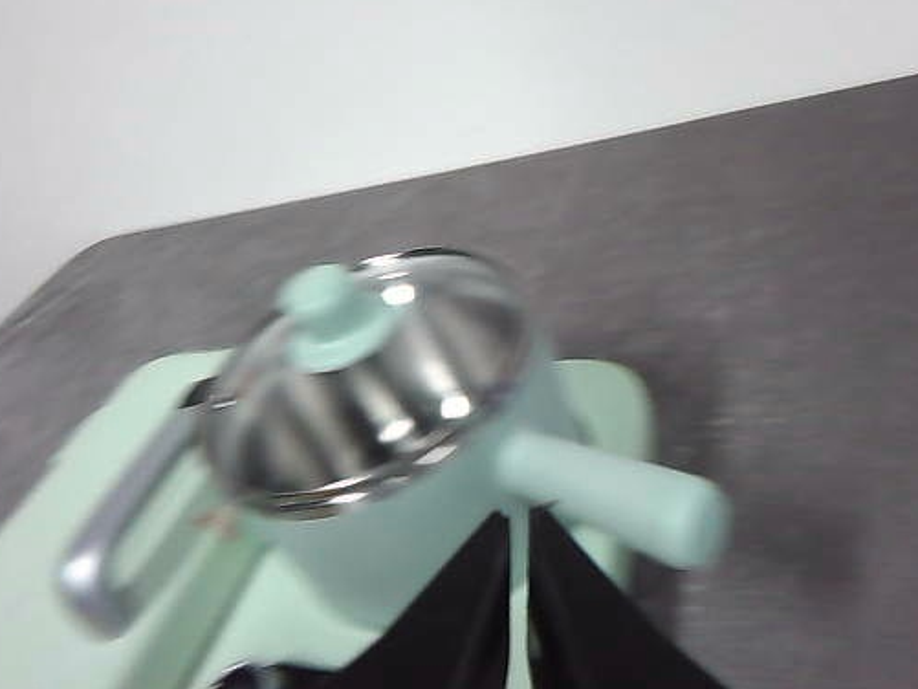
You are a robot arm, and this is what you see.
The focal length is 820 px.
(1) How far should the hand move laterally to line up with the lid at 374,371 in centimetres?
Solution: left by 5.8
(2) Does the TCP fall short of the lid at 374,371 after 9 cm along its heading? Write 1 for yes and 0 for no.
Solution: 1
